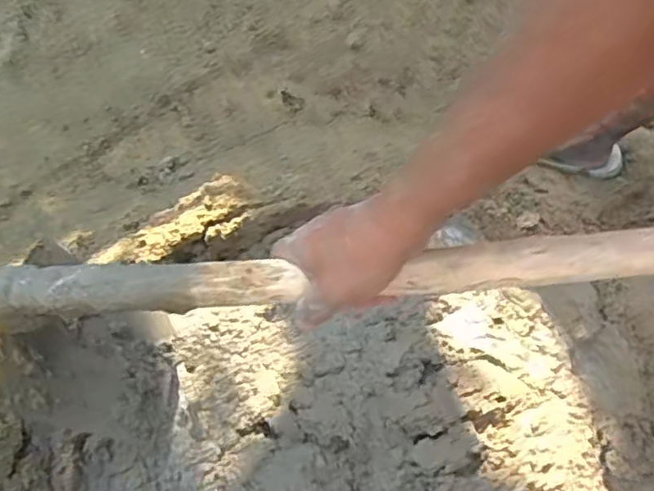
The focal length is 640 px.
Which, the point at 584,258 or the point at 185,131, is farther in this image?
the point at 185,131

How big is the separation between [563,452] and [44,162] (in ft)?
3.330

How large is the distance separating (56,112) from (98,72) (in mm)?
118

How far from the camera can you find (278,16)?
1.257 metres

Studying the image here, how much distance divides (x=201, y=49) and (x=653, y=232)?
40.30 inches

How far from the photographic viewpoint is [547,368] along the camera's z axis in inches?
31.47

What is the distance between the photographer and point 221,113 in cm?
121.4

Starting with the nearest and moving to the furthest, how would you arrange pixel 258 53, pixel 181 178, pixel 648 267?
pixel 648 267 < pixel 181 178 < pixel 258 53

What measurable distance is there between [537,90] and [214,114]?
0.924 metres

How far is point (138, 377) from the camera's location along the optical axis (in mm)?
740

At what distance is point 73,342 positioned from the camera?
0.677m

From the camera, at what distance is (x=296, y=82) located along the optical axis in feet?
4.021

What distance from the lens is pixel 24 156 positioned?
1.222 metres

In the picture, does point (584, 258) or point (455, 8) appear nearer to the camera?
point (584, 258)

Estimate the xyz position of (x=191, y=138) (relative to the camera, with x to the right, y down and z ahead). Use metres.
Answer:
(-0.253, -0.200, 1.197)

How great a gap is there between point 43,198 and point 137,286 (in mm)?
746

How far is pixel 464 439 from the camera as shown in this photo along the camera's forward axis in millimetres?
728

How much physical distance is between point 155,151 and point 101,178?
10.9cm

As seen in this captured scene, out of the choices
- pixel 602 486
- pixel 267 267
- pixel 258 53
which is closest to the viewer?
pixel 267 267

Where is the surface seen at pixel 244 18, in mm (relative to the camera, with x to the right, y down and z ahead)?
(-165, -452, 1273)

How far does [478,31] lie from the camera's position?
3.808ft

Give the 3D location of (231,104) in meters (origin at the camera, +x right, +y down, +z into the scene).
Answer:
(-0.181, -0.268, 1.218)

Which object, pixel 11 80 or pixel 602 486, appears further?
pixel 11 80
